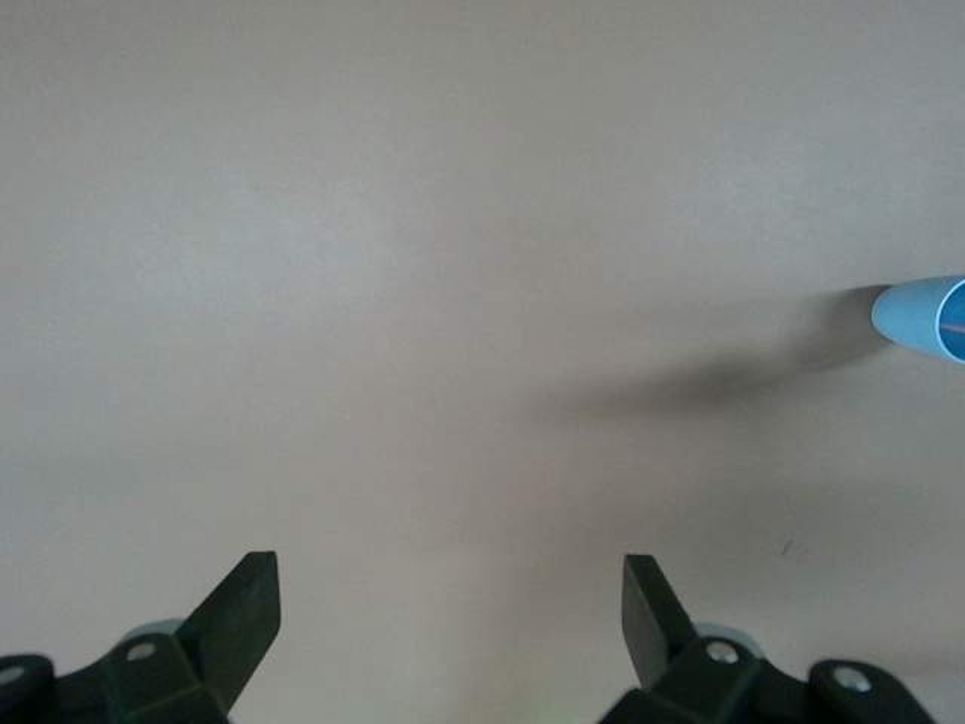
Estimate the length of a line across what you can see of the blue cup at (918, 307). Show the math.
Actual span ~ 6.4 cm
Edge pixels: (918, 281), (918, 349)
Span in the image = 349 - 281 = 68 px
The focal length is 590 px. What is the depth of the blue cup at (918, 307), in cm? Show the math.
Depth = focal length * actual span / span in the image = 590 * 6.4 / 68 = 55.5 cm
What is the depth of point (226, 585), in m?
0.133
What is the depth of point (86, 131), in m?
0.562
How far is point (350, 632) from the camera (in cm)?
64.4
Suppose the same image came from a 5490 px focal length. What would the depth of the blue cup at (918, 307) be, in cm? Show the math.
Depth = focal length * actual span / span in the image = 5490 * 6.4 / 68 = 516.7 cm
